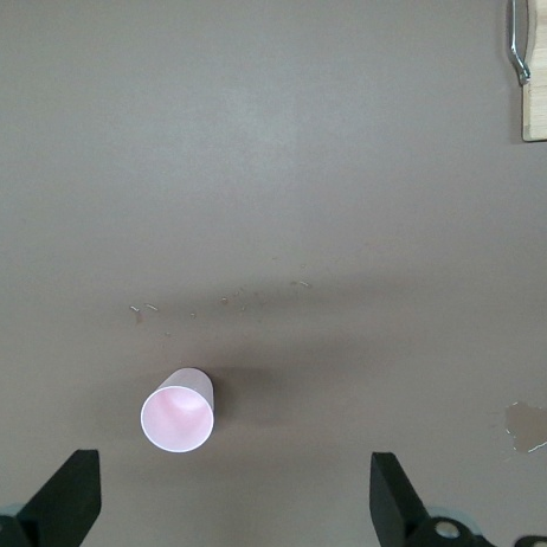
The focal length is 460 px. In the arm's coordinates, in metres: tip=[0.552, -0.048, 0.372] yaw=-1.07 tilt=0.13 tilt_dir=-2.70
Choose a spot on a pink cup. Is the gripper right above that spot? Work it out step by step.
Pink cup: pixel (177, 413)
Spot straight below the gripper: (260, 272)
Offset right in the picture ≈ -0.100 m
Offset up in the picture ≈ -0.161 m
Picture right, in the arm's axes = (cos(yaw), sin(yaw)) = (cos(-1.07), sin(-1.07)) = (0.480, -0.877)
Picture up, in the arm's axes = (-sin(yaw), cos(yaw)) = (0.877, 0.480)
Move = offset right · picture right + offset up · picture up = -0.100 · (0.480, -0.877) + (-0.161) · (0.877, 0.480) = (-0.189, 0.010) m
Target = tip + move = (0.552, -0.048) + (-0.189, 0.010) = (0.363, -0.038) m
Length of the move = √((-0.189)² + 0.010²) = 0.189 m
Lined up (within 0.02 m)? 0.189 ≥ 0.02, so no
